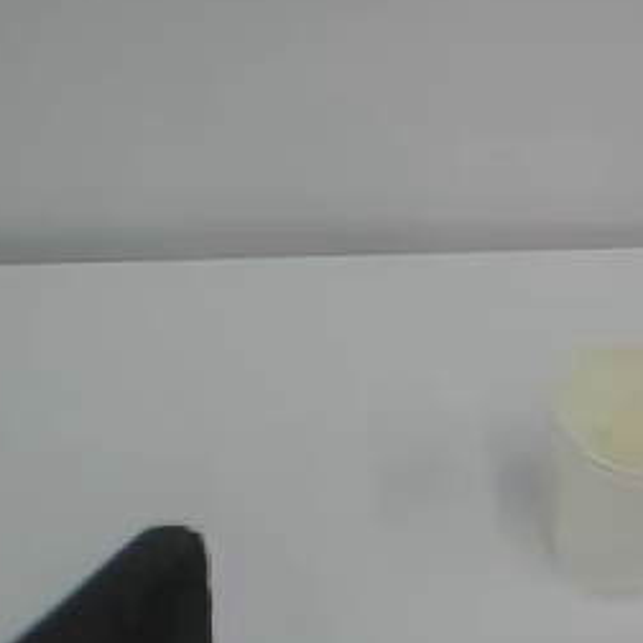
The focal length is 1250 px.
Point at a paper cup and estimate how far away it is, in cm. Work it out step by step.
Location: (639, 412)
Opposite edges: (630, 596), (640, 344)
Span in the image = √((640 - 630)² + (596 - 344)²) = 252 px
Actual span ≈ 10.2 cm
Depth = focal length · actual span / span in the image = 1250 · 10.2 / 252 = 50.6 cm
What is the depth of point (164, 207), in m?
0.69
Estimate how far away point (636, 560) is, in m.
0.49
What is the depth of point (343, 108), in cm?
65.4
